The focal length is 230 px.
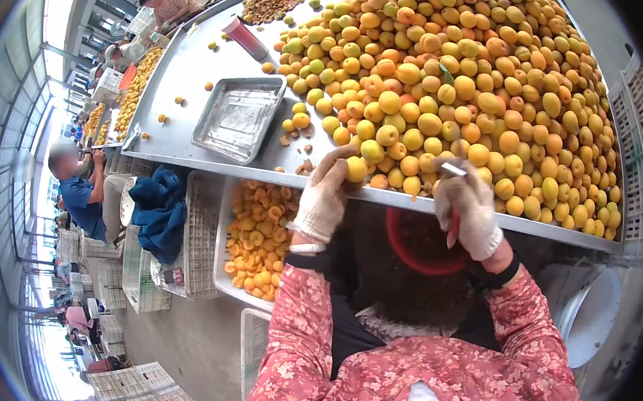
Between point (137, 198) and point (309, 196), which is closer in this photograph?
point (309, 196)

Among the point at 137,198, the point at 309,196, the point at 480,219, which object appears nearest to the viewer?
the point at 480,219

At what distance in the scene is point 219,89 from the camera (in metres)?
0.67

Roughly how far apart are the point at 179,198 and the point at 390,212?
28.84 inches

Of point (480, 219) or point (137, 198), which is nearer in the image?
point (480, 219)

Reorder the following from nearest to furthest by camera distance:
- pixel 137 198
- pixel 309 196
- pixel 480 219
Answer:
pixel 480 219, pixel 309 196, pixel 137 198

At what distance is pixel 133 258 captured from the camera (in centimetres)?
118.9

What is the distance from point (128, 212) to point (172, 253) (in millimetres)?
740

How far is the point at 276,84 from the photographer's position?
0.56 metres

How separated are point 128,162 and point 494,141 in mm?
2328

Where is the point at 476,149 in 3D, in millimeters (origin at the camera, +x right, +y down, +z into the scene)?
(269, -88, 326)

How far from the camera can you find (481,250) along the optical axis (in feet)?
0.78

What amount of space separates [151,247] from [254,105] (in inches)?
25.66

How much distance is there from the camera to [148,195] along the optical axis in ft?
2.26

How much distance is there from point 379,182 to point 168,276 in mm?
836

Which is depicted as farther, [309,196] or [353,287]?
[353,287]

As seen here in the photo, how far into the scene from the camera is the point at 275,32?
0.67 metres

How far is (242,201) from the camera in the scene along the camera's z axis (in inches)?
32.41

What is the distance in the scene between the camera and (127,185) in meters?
1.05

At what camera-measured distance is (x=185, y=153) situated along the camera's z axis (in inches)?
29.15

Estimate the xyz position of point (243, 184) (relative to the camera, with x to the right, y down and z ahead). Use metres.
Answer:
(-0.287, -0.058, 0.811)

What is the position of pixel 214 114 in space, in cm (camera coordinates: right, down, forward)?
(-37.2, -29.8, 69.8)

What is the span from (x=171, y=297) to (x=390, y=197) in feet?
4.96
